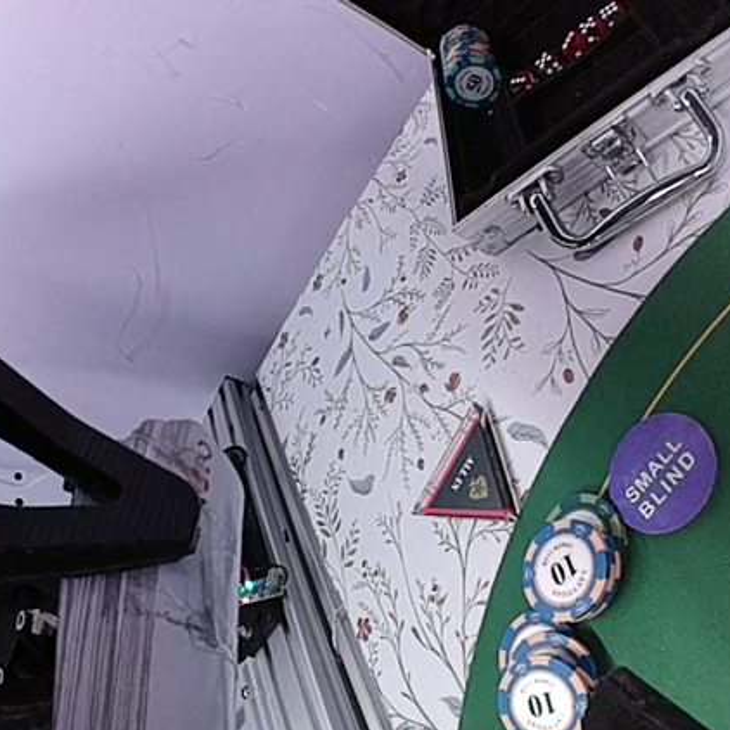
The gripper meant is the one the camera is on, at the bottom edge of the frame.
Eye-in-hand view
Input: How much more must the gripper move forward for its fingers to be level with the black triangular marker?
1. 37.4cm
2. 8.6cm
3. 18.0cm
Output: 3.
Input: What's the sideways correction so the jaws line up with the black triangular marker?
1. right: 6.1cm
2. left: 6.1cm
Output: 1.
